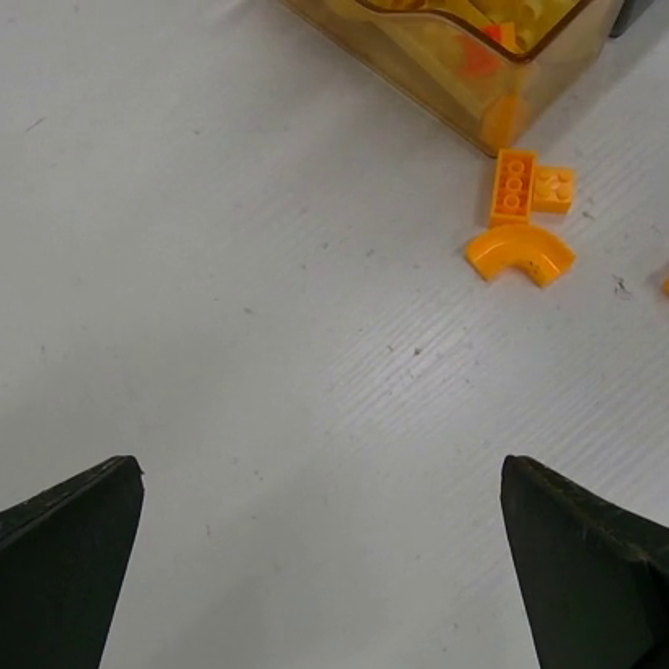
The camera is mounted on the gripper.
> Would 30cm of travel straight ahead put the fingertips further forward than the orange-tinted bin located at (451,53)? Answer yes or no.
yes
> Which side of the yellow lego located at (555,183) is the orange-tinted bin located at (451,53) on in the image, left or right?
left
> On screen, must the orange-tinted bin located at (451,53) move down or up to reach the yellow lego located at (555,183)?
down
